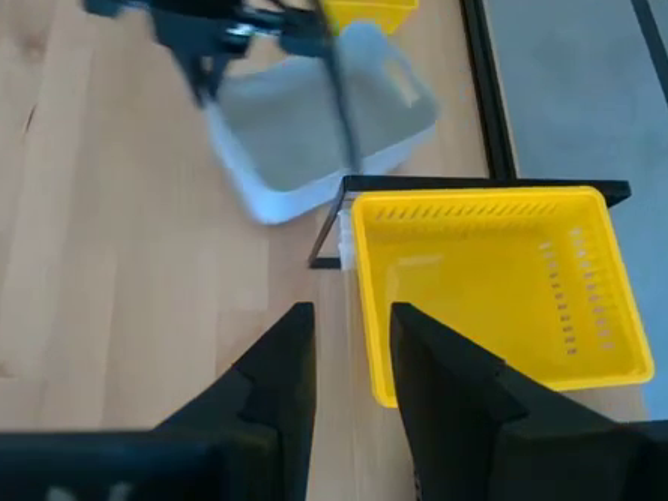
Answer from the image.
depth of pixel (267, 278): 46.4 centimeters
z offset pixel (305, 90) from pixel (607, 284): 22.9 centimeters
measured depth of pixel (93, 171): 46.7 centimeters
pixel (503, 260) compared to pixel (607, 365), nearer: pixel (607, 365)
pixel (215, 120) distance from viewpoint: 42.9 centimeters
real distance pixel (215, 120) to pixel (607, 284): 32.9 centimeters
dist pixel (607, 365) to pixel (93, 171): 45.6 centimeters
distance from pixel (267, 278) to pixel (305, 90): 20.6 centimeters
